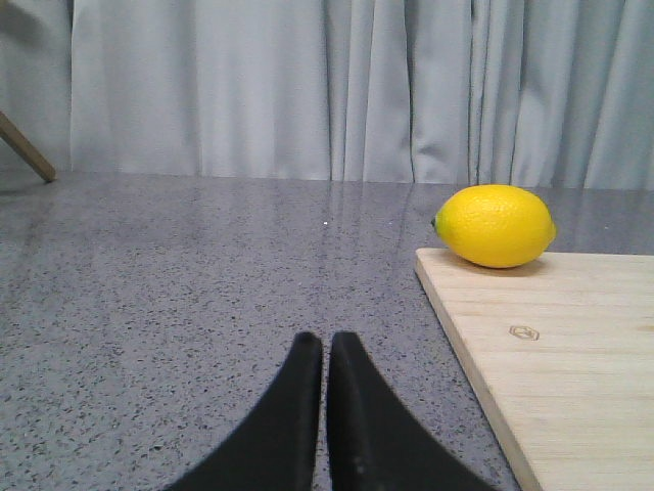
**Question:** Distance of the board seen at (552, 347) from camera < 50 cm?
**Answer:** yes

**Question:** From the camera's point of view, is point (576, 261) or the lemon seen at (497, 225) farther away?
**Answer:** point (576, 261)

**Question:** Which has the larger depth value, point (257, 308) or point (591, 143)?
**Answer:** point (591, 143)

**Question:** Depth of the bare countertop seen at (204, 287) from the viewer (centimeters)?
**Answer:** 38.6 cm

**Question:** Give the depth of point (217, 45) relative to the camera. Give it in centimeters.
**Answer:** 67.8 cm

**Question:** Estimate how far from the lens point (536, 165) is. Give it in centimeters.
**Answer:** 73.9 cm

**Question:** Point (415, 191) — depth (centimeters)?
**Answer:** 68.9 cm

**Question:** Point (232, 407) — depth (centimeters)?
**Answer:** 25.9 cm

